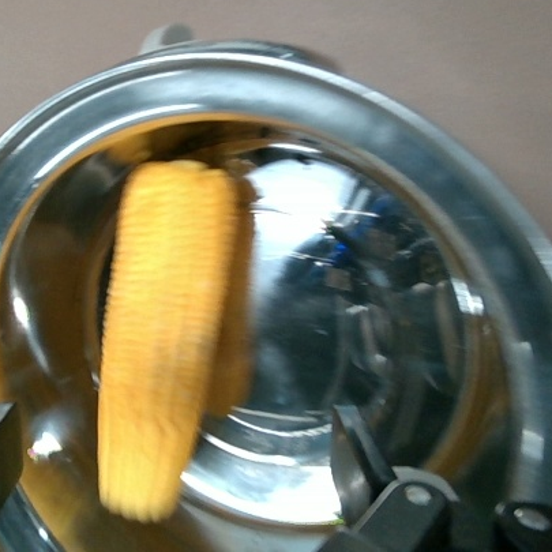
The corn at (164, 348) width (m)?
roughly 0.047 m
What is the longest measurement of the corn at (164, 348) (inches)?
6.2 in or so.
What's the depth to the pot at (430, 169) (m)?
I'd estimate 0.163 m.
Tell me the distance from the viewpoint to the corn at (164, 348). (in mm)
Roughly 219 mm from the viewpoint.
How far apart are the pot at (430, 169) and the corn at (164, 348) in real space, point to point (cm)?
Close to 12.4 cm.
